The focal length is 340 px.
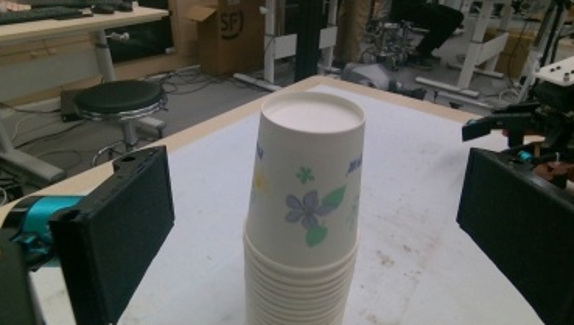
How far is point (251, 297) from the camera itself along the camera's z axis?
8.57 inches

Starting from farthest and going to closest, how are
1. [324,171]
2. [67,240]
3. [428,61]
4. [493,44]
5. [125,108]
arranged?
1. [428,61]
2. [493,44]
3. [125,108]
4. [324,171]
5. [67,240]

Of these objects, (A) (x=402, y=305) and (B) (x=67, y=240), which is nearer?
(B) (x=67, y=240)

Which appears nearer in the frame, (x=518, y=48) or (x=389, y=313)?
(x=389, y=313)

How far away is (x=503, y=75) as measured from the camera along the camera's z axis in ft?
9.553

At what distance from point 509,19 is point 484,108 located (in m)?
1.132

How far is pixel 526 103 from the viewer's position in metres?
0.454

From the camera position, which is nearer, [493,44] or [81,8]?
[81,8]

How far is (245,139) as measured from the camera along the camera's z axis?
1.752 feet

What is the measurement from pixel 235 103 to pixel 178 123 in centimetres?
44.8

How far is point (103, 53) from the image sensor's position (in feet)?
5.245

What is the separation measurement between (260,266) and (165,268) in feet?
0.503

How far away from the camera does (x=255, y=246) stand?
194 mm

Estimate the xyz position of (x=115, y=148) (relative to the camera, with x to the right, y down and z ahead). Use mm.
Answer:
(-761, -63, 1491)

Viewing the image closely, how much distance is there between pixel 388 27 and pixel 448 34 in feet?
2.174

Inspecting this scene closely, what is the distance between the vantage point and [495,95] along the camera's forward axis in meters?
2.543

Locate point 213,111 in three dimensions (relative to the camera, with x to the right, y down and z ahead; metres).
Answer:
(-0.460, -0.324, 2.120)

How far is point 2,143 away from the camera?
1432 mm

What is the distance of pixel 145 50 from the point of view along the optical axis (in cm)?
248.2

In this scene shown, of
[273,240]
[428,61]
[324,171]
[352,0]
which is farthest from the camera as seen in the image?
[428,61]

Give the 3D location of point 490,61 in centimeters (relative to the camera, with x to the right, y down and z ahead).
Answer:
(175.1, -87.1, 288.2)

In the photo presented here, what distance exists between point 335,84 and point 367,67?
5.110 ft

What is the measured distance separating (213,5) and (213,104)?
0.985 metres
